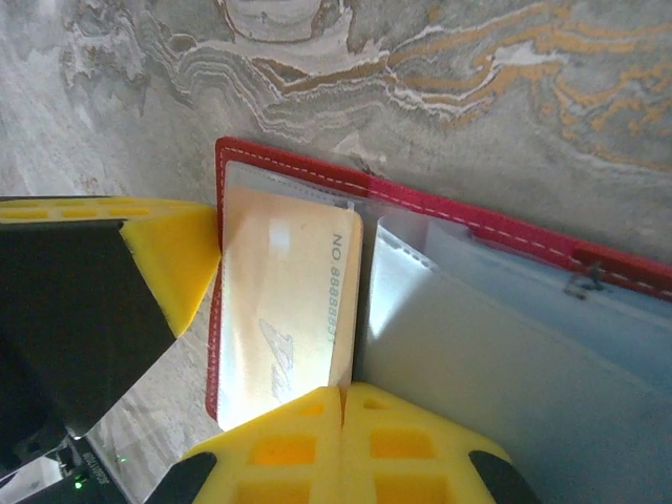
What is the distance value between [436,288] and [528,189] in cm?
2.4

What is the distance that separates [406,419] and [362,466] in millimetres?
17

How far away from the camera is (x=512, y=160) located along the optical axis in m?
0.07

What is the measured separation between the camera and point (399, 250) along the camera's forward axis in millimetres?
81

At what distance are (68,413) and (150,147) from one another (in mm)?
103

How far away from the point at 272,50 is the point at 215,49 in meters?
0.03

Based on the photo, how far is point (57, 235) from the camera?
92mm

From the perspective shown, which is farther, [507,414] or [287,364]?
[287,364]

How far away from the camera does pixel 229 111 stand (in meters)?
0.12

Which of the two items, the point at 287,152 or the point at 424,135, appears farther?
the point at 287,152

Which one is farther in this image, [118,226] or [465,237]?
[118,226]

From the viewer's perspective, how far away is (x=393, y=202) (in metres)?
0.09

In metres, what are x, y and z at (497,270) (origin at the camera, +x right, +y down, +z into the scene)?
(0.028, 0.003, 0.071)

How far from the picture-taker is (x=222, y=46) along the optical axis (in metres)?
0.12

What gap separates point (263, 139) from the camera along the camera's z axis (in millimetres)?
114

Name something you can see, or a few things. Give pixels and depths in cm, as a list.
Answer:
- open card holder (474, 217): 7.5 cm

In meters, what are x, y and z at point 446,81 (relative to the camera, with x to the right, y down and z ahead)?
(0.020, -0.032, 0.075)

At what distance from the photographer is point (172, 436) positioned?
0.21 m
